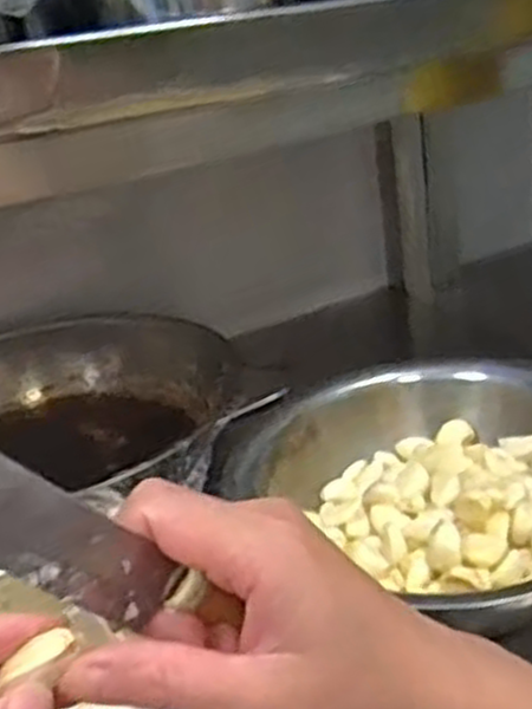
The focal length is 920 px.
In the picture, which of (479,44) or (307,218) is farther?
(307,218)

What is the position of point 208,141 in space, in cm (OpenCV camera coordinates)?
(-6.7, -26.0, 113.8)

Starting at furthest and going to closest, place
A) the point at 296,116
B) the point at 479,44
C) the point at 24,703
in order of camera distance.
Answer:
the point at 296,116, the point at 479,44, the point at 24,703

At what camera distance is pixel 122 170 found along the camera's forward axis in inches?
46.50

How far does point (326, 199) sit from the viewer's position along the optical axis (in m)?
1.093

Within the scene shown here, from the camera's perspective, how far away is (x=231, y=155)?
3.717ft

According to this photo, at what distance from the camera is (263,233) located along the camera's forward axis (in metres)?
1.154

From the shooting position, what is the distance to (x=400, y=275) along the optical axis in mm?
1076

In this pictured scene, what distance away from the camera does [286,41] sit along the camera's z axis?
1039 mm

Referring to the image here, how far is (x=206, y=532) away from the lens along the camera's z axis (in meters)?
0.282

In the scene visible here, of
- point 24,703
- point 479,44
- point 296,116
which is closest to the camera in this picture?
point 24,703

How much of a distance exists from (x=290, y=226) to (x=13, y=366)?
0.432 metres

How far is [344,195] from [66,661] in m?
0.864

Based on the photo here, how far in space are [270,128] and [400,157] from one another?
0.549 ft

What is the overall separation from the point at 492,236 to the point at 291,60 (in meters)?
0.304

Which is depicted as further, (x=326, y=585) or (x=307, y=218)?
(x=307, y=218)

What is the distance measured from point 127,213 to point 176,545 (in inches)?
37.69

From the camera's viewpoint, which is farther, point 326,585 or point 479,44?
point 479,44

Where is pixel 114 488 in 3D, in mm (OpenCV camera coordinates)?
(-99, 89, 625)

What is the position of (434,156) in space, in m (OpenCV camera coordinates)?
(0.201, -0.236, 1.085)

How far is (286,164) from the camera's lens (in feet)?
3.621

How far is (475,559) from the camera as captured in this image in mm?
566

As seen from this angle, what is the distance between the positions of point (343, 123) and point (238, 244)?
214 mm
